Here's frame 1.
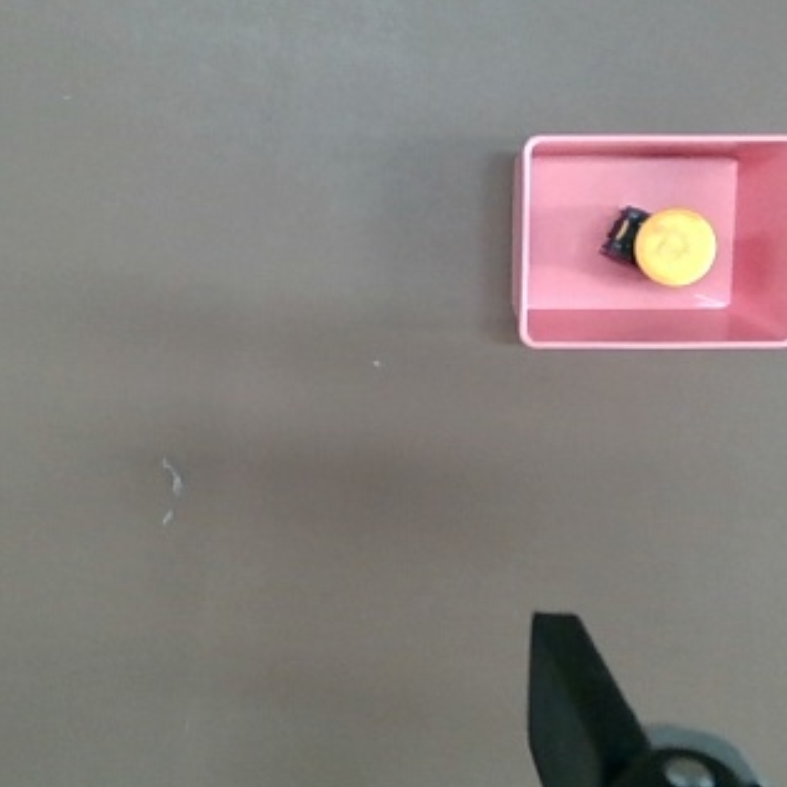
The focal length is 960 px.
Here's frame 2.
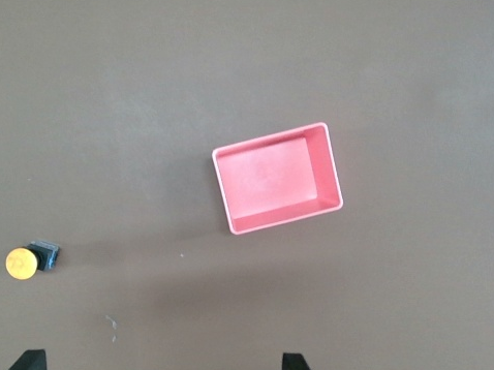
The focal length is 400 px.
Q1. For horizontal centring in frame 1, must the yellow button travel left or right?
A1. left

